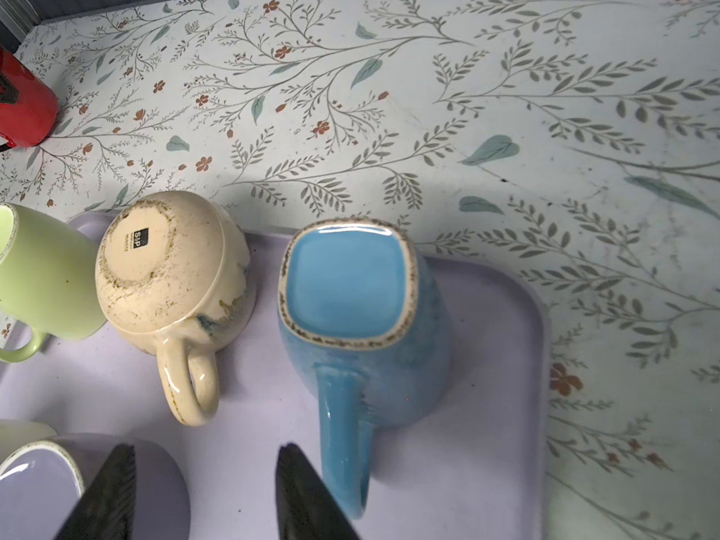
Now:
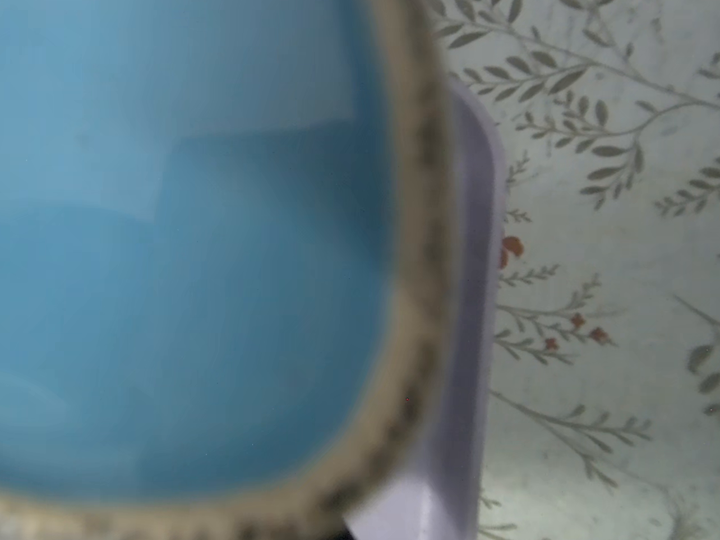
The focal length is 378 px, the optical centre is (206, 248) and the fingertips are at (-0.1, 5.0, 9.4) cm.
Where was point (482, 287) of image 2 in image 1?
[538, 396]
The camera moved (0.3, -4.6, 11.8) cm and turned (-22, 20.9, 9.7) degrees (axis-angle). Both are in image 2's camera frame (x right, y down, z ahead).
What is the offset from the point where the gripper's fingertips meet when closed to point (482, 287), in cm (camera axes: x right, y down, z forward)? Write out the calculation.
In image 1: (538, 396)
Lens distortion: small
Corrected for the turn = (538, 396) rotated by (22, -20.9, -9.7) degrees = (343, 196)
Shift in x = 343 − 482 = -139 px
Pixels from centre = 343 − 206 = 137 px
Depth = (focal length × move right − pixels from centre × move ahead) / shift = (378 × 0.3 − 137 × 11.8) / (-139) = (113.4 − 1616.6) / (-139) = -1503.2 / (-139) = 10.8 cm
Right of the camera = (x − centre x) × depth / focal length = (482 − 206) × 10.8 / 378 = 7.9 cm
Down from the camera = (y − centre y) × depth / focal length = (287 − 248) × 10.8 / 378 = 1.1 cm
From the fingertips = (right, down, depth) − fingertips = (7.9, 1.1, 10.8) − (-0.1, 5.0, 9.4) = (8.0, -3.9, 1.4) cm
Would closing now pinch that exact spot? no
